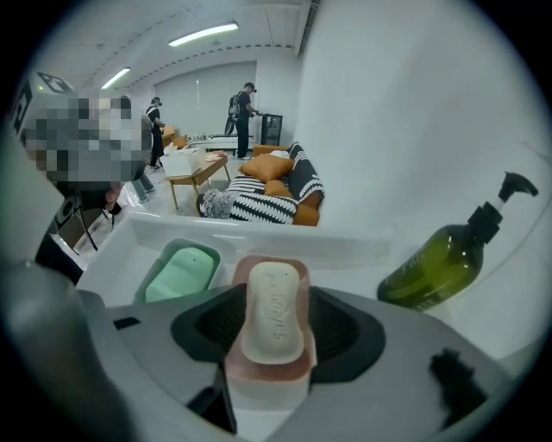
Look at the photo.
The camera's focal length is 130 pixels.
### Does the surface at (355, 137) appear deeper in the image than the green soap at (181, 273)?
Yes

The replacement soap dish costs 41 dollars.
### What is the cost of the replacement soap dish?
41 dollars

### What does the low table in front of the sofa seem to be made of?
Wood, by the look of it

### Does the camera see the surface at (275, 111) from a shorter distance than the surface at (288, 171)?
No

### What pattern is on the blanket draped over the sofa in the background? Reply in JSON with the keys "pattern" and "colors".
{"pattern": "stripes", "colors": ["black", "white"]}

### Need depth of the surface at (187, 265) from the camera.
0.12 m

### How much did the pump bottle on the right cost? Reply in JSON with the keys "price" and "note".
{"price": null, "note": "The photo doesn't show what the bottle cost, so I can't tell."}

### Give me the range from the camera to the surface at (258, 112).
2.29 m

